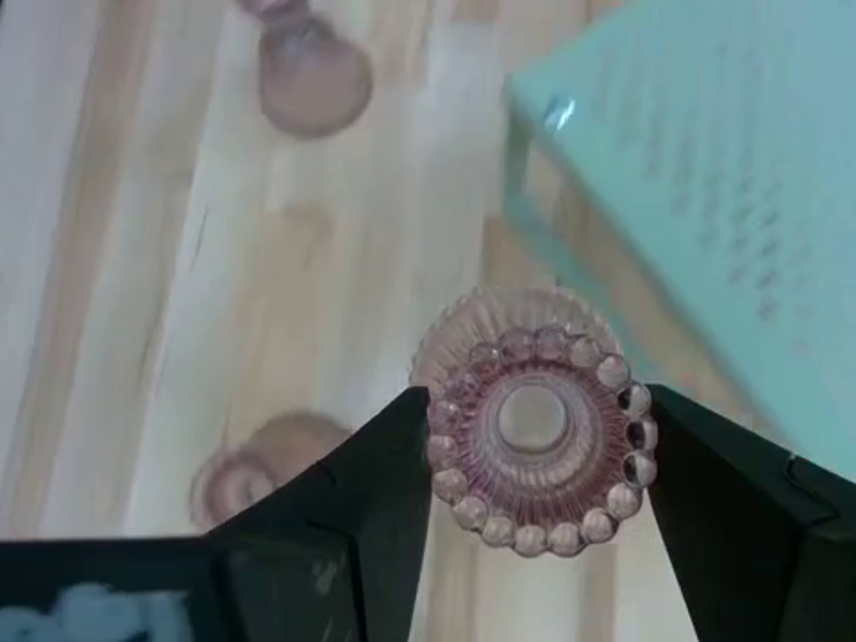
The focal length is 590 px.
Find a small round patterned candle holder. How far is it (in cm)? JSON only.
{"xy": [540, 422], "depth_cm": 9.7}
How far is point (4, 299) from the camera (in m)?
0.334
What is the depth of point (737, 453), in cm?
7.9
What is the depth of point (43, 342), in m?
0.330
